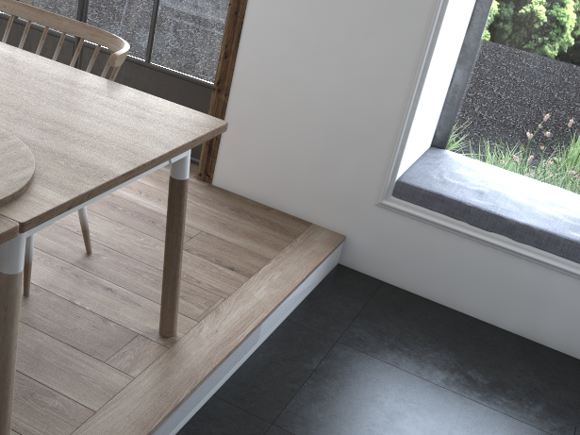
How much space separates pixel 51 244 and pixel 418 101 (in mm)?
1551

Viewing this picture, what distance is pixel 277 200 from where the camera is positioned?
3.78 metres

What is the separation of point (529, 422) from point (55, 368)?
165 centimetres

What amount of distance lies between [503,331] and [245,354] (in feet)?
3.96

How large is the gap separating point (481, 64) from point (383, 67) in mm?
661

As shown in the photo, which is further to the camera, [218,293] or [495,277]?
[495,277]

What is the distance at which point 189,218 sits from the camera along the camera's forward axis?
3523 mm

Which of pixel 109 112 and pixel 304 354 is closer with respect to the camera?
pixel 109 112

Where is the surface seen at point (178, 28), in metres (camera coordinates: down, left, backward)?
(-0.88, 0.52, -3.87)

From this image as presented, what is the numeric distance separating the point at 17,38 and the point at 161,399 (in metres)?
2.57

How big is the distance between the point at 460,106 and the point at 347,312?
1187 mm

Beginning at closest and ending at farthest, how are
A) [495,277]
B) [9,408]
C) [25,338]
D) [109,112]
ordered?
[9,408], [109,112], [25,338], [495,277]

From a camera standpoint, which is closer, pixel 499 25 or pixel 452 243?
pixel 452 243

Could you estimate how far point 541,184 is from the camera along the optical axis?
3835 mm

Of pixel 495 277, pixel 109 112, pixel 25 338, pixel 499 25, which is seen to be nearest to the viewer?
pixel 109 112

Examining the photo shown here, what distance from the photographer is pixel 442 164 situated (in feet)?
12.5

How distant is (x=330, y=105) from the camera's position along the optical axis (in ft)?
11.6

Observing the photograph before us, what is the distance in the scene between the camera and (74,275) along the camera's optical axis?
292 cm

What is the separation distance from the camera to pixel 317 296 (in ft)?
11.3

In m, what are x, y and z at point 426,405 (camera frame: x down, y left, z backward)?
(0.65, -0.47, -2.95)

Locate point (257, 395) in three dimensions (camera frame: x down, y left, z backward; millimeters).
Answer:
(592, 106, -2776)

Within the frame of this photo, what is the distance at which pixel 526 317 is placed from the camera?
350 cm

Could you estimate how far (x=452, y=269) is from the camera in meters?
3.56
